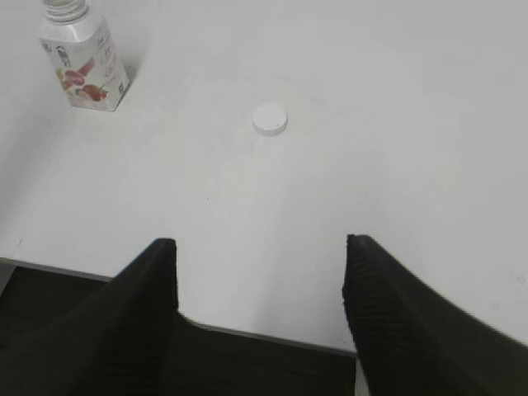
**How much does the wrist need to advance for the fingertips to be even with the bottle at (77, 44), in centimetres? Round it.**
25cm

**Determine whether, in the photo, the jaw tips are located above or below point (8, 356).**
above

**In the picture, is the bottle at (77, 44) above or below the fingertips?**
above

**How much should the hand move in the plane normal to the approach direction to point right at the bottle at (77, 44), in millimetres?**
left 145mm, up 38mm

